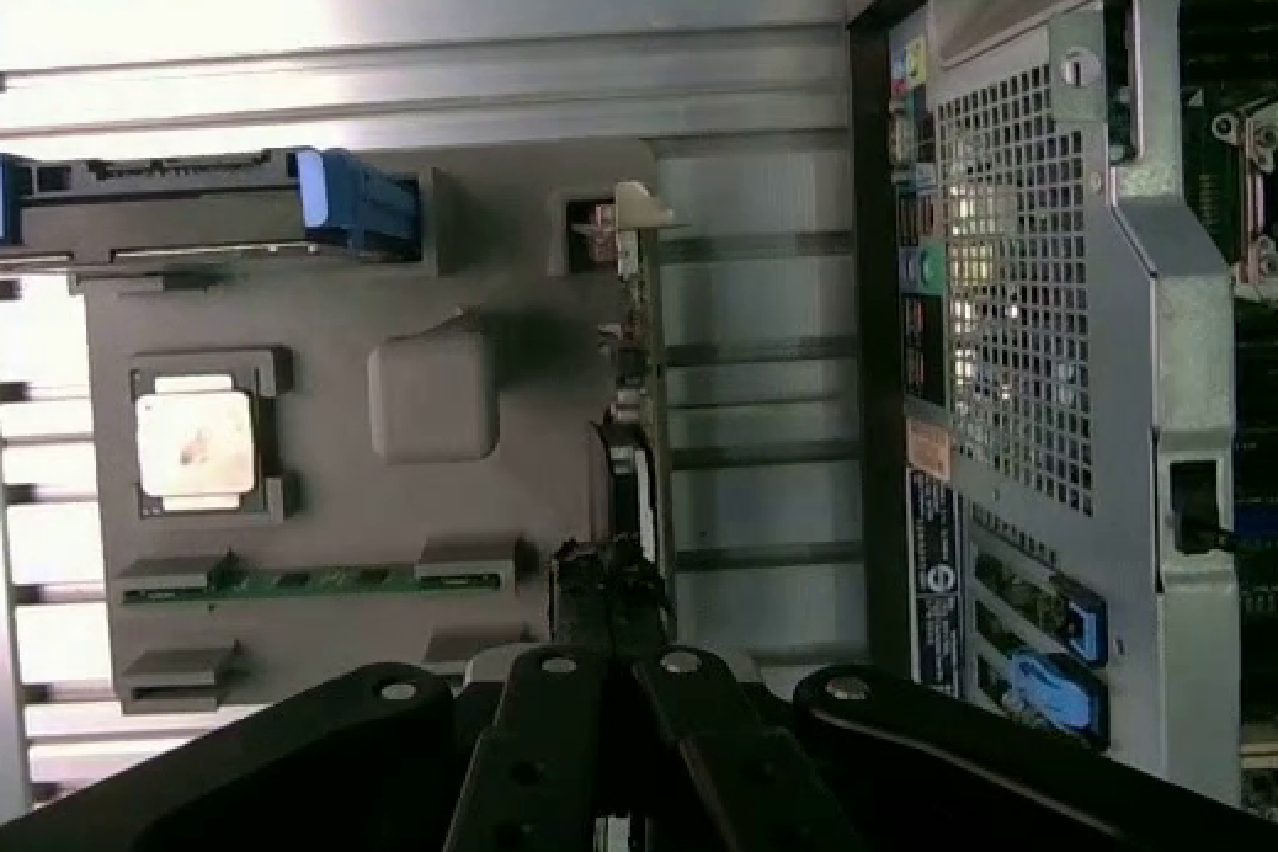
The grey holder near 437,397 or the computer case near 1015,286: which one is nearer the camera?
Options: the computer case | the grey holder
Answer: the grey holder
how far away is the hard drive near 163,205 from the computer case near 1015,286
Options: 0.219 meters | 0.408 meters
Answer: 0.219 meters
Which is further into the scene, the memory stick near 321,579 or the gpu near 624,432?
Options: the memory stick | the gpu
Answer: the memory stick
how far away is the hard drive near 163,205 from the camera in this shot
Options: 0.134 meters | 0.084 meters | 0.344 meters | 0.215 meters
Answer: 0.215 meters
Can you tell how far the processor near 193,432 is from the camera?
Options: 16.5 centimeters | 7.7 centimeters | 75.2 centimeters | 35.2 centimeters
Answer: 35.2 centimeters
